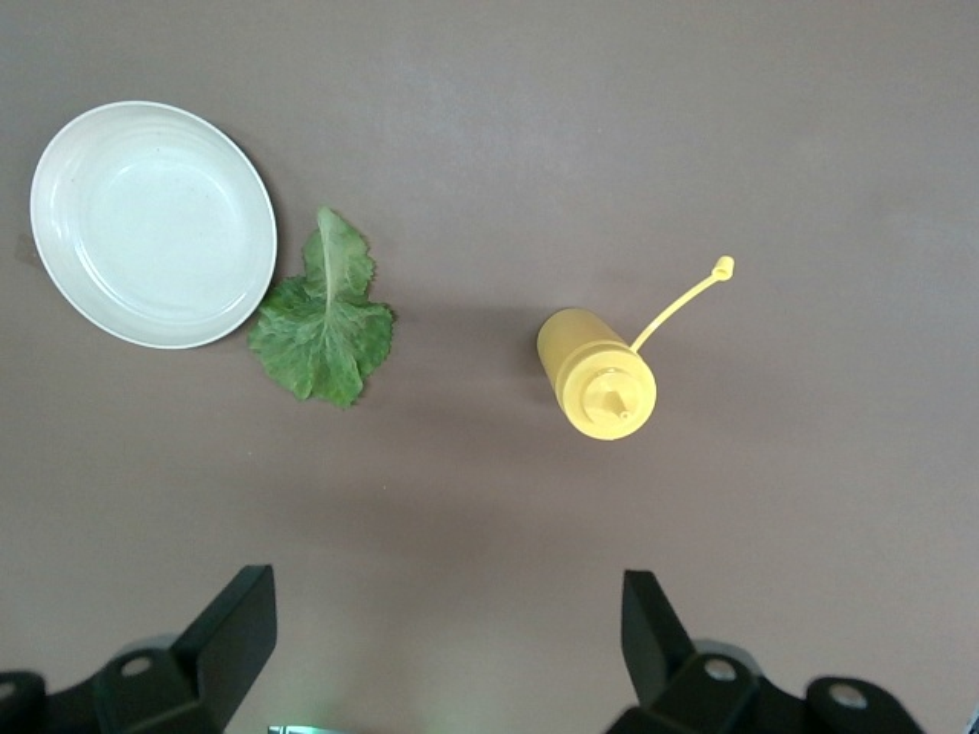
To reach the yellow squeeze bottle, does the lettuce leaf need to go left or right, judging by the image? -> Right
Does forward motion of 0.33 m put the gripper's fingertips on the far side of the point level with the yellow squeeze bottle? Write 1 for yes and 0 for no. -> 1
